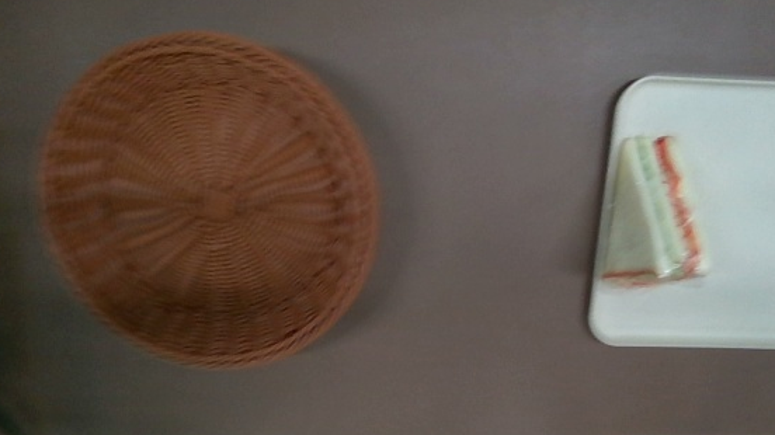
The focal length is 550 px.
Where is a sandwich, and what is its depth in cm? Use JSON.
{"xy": [652, 212], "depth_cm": 48.7}
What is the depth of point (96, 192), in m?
0.50
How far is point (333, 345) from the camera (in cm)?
56.0
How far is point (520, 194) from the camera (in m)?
0.53
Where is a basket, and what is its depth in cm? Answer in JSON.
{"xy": [208, 198], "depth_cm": 51.8}
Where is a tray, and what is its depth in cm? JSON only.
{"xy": [761, 289], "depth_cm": 55.8}
